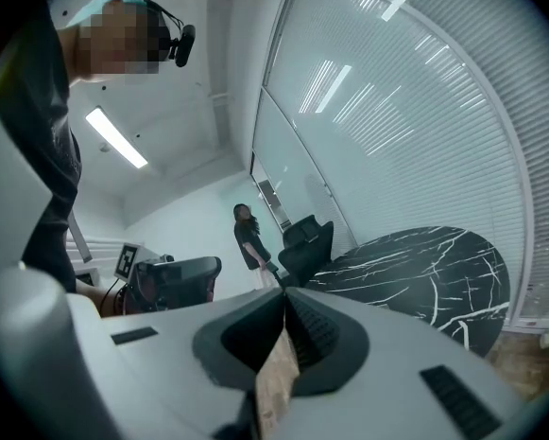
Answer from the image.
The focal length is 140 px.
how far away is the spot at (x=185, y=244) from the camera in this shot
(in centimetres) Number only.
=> 262.5
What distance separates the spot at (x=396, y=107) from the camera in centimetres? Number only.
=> 39.9
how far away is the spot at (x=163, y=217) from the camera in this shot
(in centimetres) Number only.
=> 264.8
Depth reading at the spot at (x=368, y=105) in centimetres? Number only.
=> 50.6
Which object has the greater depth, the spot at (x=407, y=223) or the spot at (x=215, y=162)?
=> spot at (x=215, y=162)
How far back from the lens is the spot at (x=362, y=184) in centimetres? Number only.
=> 79.1
